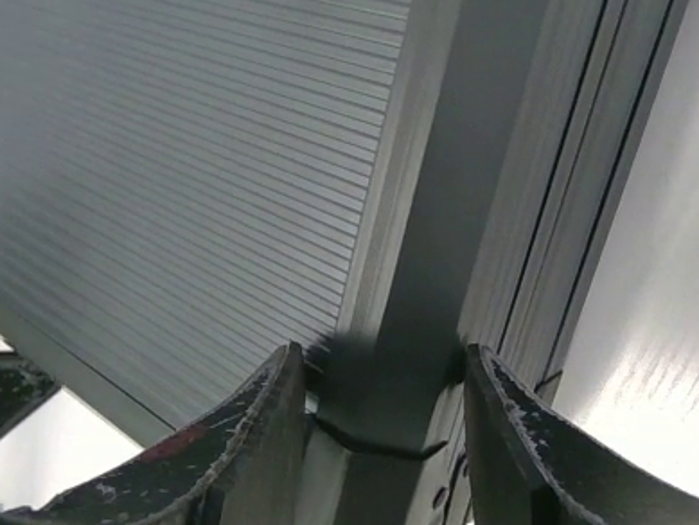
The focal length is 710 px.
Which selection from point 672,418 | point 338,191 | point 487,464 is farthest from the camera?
point 672,418

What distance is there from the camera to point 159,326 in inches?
7.09

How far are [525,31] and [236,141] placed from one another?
67 mm

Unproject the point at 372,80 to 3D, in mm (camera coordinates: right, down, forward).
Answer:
(4, -34, 130)

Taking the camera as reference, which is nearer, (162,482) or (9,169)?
(162,482)

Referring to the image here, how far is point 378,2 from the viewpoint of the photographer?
12.8 centimetres

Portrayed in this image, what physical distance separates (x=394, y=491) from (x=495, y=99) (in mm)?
82

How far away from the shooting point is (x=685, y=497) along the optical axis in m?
0.072

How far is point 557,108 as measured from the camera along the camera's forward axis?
0.131m

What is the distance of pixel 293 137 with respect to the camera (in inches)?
5.65

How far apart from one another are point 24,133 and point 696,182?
190 mm

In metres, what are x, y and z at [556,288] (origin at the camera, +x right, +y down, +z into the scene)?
(0.052, 0.007, 0.173)

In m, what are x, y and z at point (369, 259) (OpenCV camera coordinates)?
(0.004, -0.001, 0.133)

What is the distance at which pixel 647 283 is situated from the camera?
0.196 meters

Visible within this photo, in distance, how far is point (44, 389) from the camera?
0.935 feet

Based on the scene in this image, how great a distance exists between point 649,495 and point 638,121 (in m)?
0.132

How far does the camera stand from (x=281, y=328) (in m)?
0.153

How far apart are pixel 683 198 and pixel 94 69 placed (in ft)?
0.526

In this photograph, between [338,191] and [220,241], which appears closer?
[338,191]

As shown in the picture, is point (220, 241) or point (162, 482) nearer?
point (162, 482)

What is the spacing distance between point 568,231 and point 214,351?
8.8 cm

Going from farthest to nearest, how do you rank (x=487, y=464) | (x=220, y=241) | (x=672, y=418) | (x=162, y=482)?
(x=672, y=418) → (x=220, y=241) → (x=487, y=464) → (x=162, y=482)

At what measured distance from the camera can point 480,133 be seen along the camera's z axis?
121 millimetres
